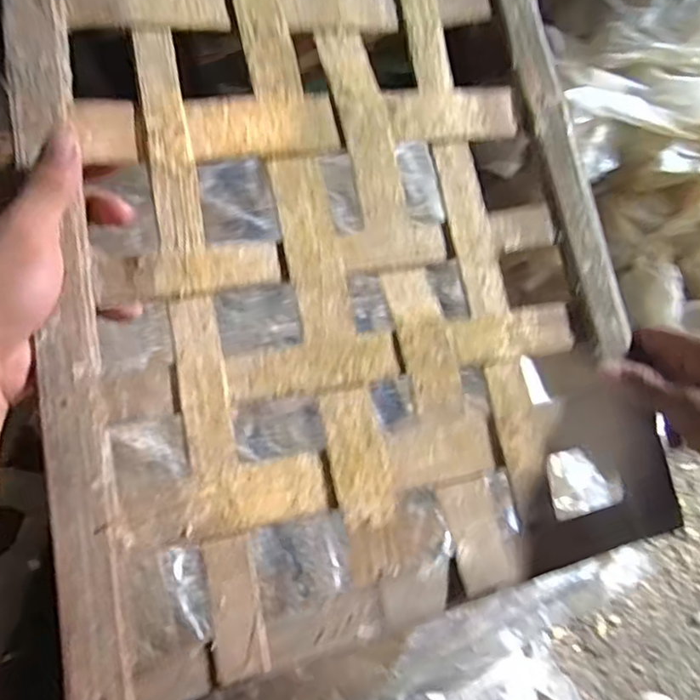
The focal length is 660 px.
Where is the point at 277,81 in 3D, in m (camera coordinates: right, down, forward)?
(-0.040, -0.158, 0.391)

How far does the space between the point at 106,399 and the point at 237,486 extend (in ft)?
0.247

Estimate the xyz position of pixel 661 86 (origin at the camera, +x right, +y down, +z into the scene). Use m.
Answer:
(0.409, -0.345, 0.809)

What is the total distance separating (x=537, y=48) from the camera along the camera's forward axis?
427 millimetres

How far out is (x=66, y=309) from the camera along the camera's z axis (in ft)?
1.108

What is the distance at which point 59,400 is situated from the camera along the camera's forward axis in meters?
0.326

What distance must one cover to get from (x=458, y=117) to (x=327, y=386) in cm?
19.1

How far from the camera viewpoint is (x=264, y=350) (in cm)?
36.0

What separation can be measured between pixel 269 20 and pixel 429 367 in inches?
8.92

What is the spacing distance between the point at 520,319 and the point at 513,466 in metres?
0.088

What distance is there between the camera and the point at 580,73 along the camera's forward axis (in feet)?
2.642

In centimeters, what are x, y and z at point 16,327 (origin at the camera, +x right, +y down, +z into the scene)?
(-14.6, -1.1, 31.5)

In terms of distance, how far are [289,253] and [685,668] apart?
66.8 cm

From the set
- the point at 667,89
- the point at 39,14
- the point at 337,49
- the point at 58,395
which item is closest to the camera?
the point at 58,395

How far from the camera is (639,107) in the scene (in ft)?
2.591

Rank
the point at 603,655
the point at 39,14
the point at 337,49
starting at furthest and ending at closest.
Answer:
the point at 603,655 > the point at 337,49 > the point at 39,14

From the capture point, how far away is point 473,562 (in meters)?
0.343

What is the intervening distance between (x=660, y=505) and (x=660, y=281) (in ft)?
1.786

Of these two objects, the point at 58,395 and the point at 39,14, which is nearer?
the point at 58,395

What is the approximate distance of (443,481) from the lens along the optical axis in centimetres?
35.8

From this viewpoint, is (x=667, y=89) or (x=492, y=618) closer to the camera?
(x=492, y=618)

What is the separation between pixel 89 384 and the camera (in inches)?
13.11

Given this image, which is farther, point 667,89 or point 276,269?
point 667,89
